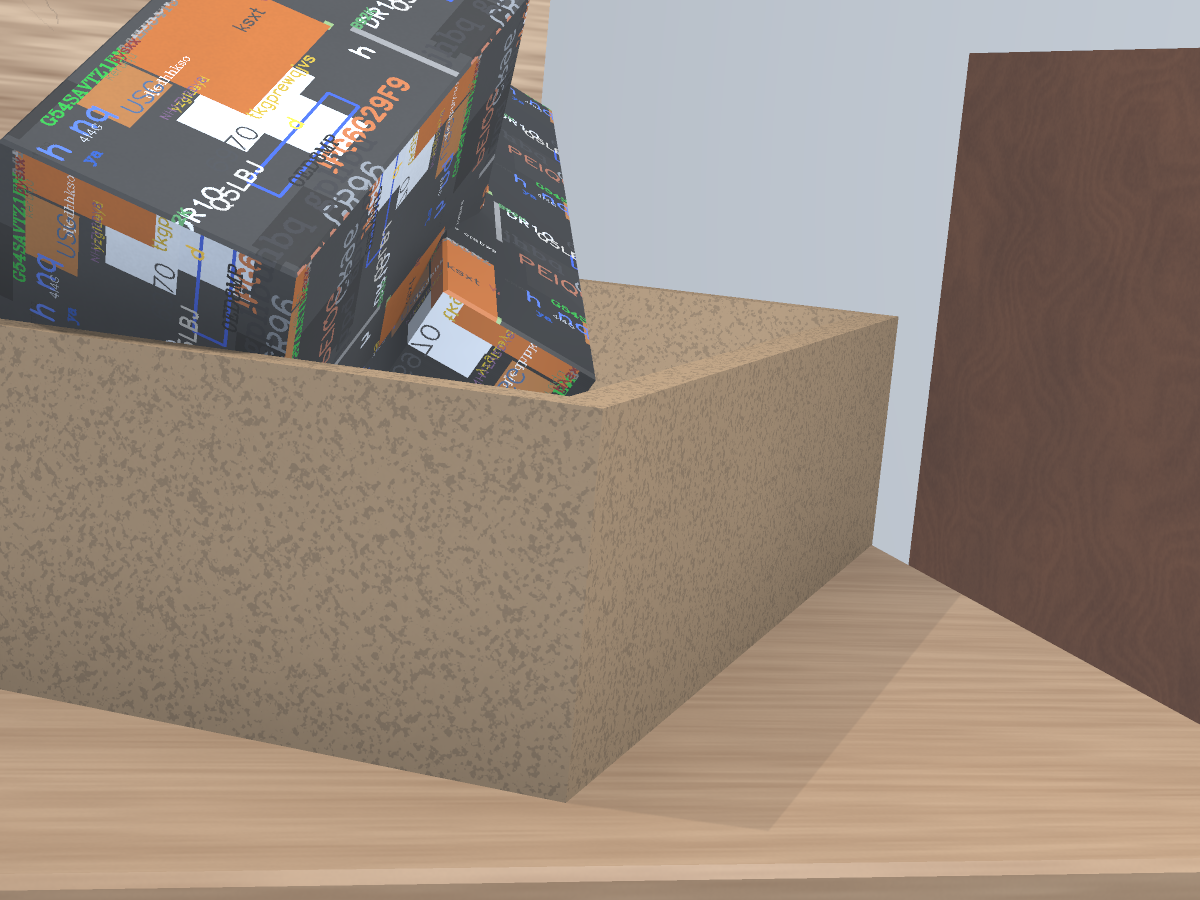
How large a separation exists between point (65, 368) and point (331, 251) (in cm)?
5.8

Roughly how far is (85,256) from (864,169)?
13.446 feet

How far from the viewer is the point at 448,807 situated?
37.3 cm

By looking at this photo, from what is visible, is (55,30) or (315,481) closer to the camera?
(315,481)

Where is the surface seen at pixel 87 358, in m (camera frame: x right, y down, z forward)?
(-0.102, -0.018, 0.403)

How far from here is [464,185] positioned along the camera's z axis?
19.23 inches

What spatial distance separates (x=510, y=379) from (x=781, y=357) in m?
0.07

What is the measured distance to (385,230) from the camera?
43.8 cm

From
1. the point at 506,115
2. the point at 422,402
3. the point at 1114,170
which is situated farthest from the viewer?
the point at 1114,170

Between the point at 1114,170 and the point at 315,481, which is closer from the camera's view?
the point at 315,481

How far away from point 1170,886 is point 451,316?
197 mm

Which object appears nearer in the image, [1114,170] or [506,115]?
[506,115]

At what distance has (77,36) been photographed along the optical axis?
3.537 feet

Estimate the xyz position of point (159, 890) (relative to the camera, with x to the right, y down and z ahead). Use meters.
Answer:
(-0.071, 0.071, 0.328)

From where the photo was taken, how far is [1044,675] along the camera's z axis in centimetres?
51.2

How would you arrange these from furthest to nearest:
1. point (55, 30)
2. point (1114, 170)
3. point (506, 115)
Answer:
point (55, 30)
point (1114, 170)
point (506, 115)

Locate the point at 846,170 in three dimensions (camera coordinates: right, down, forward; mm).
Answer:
(539, -611, 4442)

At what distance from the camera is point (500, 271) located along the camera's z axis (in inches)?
19.30

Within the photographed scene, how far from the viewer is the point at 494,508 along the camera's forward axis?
0.38m

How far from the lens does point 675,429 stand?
1.372 feet

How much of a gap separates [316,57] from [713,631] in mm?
158

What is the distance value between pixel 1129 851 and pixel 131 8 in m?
0.84

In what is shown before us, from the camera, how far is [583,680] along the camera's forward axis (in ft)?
1.25
